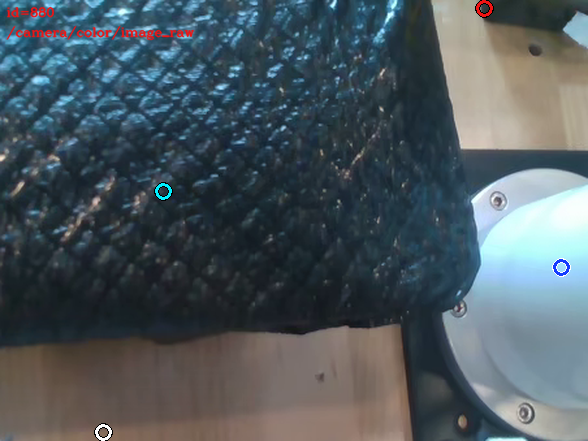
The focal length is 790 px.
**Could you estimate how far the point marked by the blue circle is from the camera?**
Roughly 30 centimeters.

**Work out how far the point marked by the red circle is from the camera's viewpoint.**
About 40 centimeters.

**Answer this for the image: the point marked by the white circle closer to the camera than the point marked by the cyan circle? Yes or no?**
no

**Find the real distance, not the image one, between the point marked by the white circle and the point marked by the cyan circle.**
My estimate is 12 centimeters.

